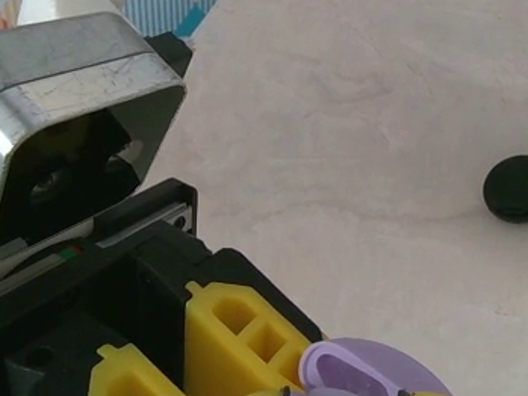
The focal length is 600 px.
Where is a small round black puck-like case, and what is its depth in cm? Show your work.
Position in the image: (521, 191)
Opposite edges: (520, 154), (520, 222)
Size in the image = 222 - 154 = 68 px
Physical size ≈ 4.8 cm
Depth = focal length * physical size / size in the image = 600 * 4.8 / 68 = 42.4 cm
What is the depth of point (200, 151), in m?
0.611
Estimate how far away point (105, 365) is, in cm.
12.9
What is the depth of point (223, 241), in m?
0.533
